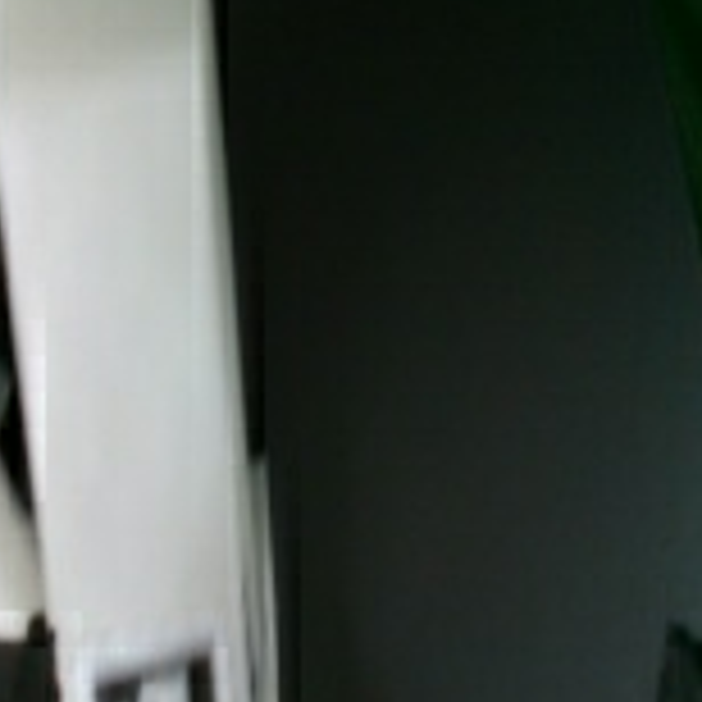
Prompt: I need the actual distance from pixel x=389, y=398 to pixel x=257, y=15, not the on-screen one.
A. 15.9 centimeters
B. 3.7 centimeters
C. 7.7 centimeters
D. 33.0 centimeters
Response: C. 7.7 centimeters

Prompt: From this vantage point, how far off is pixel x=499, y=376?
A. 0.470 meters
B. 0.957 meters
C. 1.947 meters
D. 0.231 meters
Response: D. 0.231 meters

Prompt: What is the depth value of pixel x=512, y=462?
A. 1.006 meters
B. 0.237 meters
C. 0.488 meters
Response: B. 0.237 meters

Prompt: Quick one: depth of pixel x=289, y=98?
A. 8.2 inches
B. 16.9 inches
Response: A. 8.2 inches

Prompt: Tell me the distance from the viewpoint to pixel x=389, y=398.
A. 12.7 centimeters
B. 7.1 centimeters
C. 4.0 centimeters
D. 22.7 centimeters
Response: D. 22.7 centimeters

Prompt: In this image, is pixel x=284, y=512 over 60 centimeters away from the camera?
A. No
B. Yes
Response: A. No

